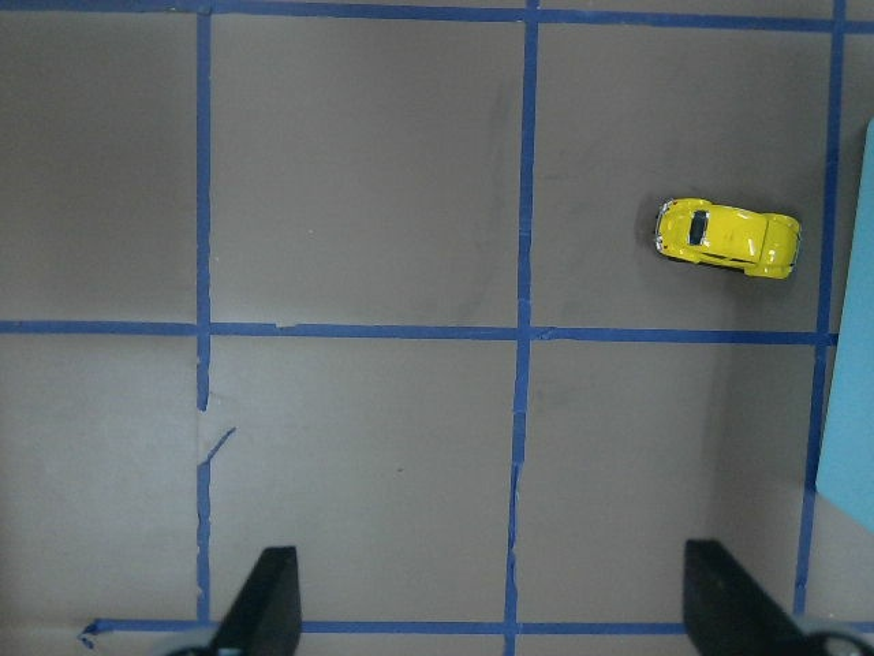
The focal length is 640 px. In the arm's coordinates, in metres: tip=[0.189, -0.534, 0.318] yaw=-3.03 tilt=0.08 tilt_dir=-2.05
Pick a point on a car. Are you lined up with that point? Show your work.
Car: pixel (699, 231)
Where the gripper would land: (438, 381)
Offset right in the picture ≈ 0.190 m
Offset up in the picture ≈ 0.109 m
Picture right, in the arm's axes = (cos(yaw), sin(yaw)) = (cos(-3.03), sin(-3.03)) = (-0.994, -0.111)
Picture up, in the arm's axes = (-sin(yaw), cos(yaw)) = (0.111, -0.994)
Move = offset right × picture right + offset up × picture up = 0.190 × (-0.994, -0.111) + 0.109 × (0.111, -0.994) = (-0.177, -0.129) m
Target = tip + move = (0.189, -0.534) + (-0.177, -0.129) = (0.012, -0.663) m
Distance to move = √((-0.177)² + (-0.129)²) = 0.219 m
Lined up (within 0.02 m)? 0.219 ≥ 0.02, so no
